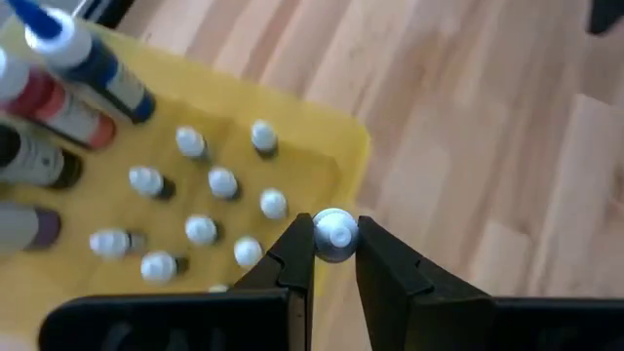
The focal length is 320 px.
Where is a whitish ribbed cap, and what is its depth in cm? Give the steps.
Location: (336, 234)
Edges: (335, 209), (335, 262)
Size in pixels = 262 - 209 = 53 px
True size ~ 1.7 cm
Distance from the camera = focal length * true size / size in pixels = 320 * 1.7 / 53 = 10.3 cm
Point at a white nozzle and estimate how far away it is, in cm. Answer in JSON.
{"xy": [64, 42], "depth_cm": 17.2}
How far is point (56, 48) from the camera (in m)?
0.171
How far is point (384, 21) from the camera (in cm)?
29.5
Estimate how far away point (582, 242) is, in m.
0.253
